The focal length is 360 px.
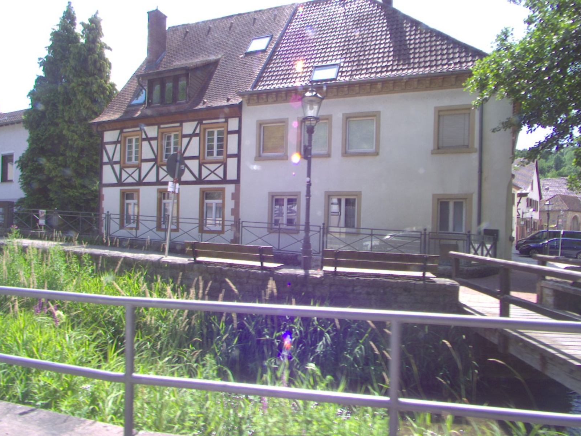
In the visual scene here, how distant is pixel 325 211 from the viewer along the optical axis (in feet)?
45.1

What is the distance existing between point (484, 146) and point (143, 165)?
566 inches

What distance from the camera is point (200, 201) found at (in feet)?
51.5

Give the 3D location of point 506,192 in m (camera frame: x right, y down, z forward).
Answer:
(7.09, -0.80, 11.82)

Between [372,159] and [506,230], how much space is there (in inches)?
197

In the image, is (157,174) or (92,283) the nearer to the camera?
(92,283)

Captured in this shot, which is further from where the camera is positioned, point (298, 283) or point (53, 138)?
point (53, 138)

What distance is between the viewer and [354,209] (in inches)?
543

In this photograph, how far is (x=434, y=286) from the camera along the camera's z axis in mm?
6195

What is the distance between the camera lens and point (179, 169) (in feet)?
28.6

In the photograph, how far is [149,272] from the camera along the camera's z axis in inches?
306

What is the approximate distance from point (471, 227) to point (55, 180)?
21.0m

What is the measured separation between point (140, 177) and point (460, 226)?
1398cm

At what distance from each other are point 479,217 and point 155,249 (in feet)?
36.8

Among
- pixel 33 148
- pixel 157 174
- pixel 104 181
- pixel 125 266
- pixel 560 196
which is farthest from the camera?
pixel 560 196

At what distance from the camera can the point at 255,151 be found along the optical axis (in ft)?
48.5

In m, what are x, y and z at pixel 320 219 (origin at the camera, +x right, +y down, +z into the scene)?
(1.17, 0.04, 13.79)

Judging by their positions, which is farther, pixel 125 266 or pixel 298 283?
pixel 125 266

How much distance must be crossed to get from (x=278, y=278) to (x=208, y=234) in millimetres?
9519

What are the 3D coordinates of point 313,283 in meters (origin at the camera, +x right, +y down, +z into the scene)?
(0.42, 1.15, 6.48)

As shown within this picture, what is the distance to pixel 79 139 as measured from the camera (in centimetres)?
1944

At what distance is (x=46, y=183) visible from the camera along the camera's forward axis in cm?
1972

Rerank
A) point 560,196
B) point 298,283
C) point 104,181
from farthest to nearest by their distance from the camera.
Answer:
point 560,196 > point 104,181 > point 298,283
